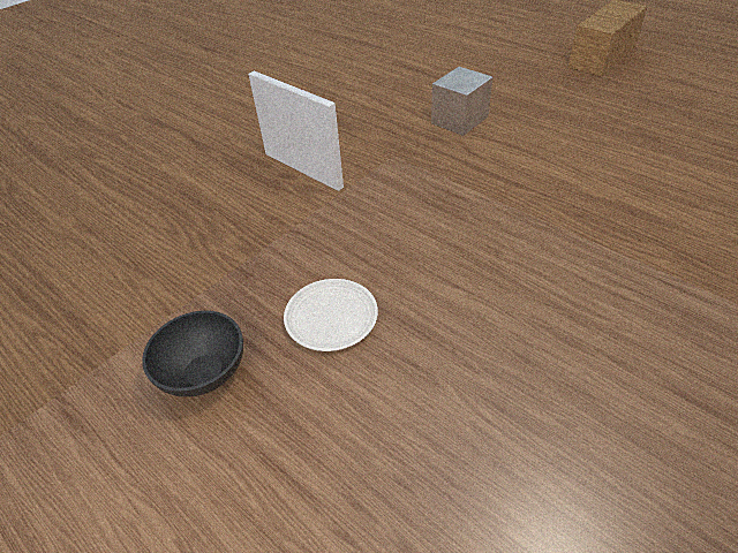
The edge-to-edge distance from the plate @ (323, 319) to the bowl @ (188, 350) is 0.080 meters.
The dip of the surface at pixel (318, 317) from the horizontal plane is 0 degrees.
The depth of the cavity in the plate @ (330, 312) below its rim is 0.010 meters.
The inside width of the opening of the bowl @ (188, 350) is 0.144 meters.
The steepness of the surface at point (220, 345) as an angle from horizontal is 39 degrees.
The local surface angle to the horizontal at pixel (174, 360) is 39 degrees.
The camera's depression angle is 46 degrees.
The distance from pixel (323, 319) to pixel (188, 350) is 0.230 meters.
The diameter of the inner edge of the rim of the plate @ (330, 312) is 0.154 meters.
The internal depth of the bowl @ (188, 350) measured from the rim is 0.059 meters.
